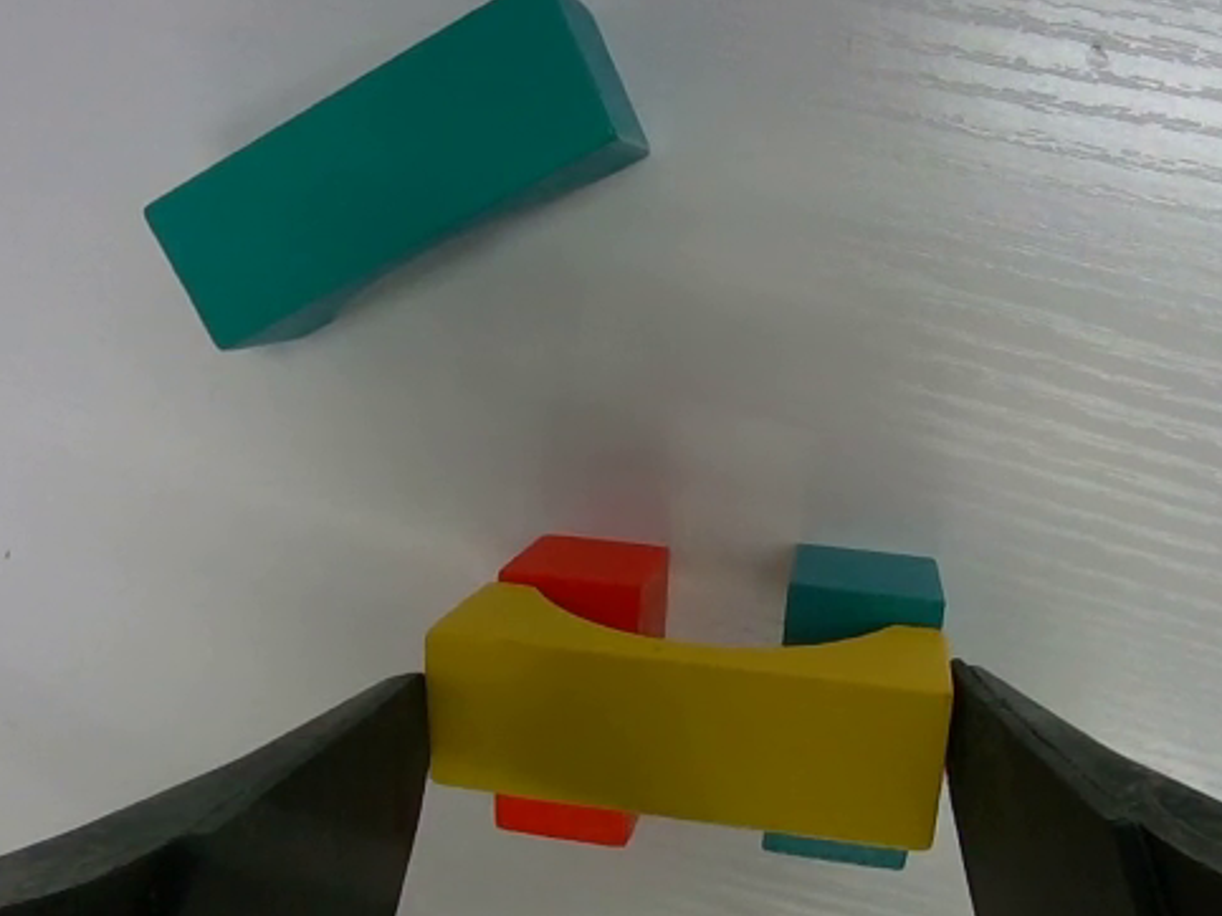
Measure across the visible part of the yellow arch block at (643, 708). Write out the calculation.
True span ≈ 7.3 cm
Endpoints: (429, 684), (944, 742)
Span in the image = √((944 - 429)² + (742 - 684)²) = 518 px
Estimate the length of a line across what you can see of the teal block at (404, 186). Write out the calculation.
True span ≈ 2.5 cm
Endpoints: (351, 84), (435, 243)
Span in the image = √((435 - 351)² + (243 - 84)²) = 180 px
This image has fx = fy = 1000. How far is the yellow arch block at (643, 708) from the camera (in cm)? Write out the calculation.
Distance = focal length · true span / span in the image = 1000 · 7.3 / 518 = 14.1 cm
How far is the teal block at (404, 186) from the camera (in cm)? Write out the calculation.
Distance = focal length · true span / span in the image = 1000 · 2.5 / 180 = 13.9 cm
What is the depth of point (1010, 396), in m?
0.170
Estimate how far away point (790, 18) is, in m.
0.158
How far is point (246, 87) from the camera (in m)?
0.172
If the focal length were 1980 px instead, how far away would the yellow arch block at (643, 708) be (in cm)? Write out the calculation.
Distance = focal length · true span / span in the image = 1980 · 7.3 / 518 = 27.9 cm
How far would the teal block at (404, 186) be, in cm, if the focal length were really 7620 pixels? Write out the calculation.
Distance = focal length · true span / span in the image = 7620 · 2.5 / 180 = 105.8 cm
